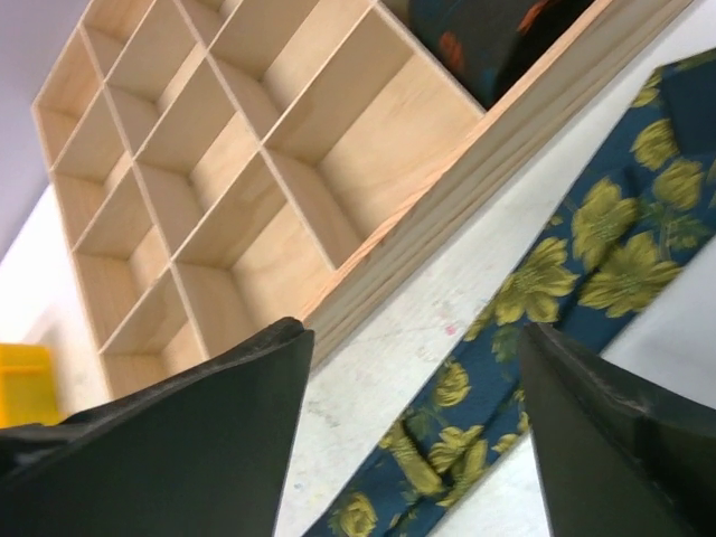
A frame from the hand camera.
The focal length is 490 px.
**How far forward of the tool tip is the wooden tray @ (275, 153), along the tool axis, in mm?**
about 169 mm

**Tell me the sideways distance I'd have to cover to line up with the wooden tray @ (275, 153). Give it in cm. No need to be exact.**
left: 9 cm

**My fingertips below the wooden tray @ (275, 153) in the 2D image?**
yes

